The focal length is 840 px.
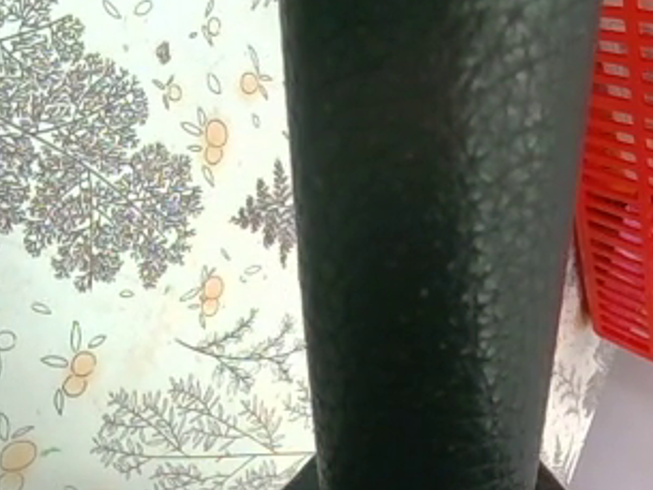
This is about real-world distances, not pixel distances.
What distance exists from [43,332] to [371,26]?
9.72 inches

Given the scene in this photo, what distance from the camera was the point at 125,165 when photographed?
0.296 metres

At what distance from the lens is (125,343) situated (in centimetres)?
31.2

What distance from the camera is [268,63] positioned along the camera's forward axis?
33.7 cm

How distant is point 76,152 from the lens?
0.281 m

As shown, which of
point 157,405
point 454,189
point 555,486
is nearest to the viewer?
point 454,189

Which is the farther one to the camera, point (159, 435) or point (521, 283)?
point (159, 435)

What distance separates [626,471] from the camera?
746mm

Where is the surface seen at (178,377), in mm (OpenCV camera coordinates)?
(-57, 53, 336)

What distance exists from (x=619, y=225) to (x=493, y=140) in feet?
1.706

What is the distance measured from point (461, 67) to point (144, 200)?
254 millimetres

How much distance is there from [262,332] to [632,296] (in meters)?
0.338

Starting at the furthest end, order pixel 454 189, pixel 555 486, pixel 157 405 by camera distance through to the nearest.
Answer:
pixel 157 405 → pixel 555 486 → pixel 454 189

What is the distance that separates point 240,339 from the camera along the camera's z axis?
35.8cm

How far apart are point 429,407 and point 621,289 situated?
1.861 ft

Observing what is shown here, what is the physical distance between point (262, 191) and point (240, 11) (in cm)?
6.9

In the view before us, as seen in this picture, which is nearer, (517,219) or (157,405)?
(517,219)

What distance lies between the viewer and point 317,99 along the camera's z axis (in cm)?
6.7

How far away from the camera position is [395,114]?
6.4 centimetres

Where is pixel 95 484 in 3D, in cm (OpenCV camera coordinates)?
(-8.5, 8.9, 31.5)

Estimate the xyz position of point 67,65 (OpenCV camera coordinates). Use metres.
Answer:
(-0.077, -0.053, 0.273)

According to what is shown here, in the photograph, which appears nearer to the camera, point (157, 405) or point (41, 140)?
point (41, 140)

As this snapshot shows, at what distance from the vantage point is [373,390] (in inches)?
2.92
